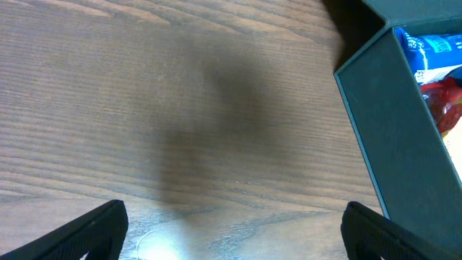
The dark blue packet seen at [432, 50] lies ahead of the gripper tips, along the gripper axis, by 0.130 metres.
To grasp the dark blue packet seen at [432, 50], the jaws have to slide right.
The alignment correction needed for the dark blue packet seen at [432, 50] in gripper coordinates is 0.165 metres to the right and 0.047 metres up.
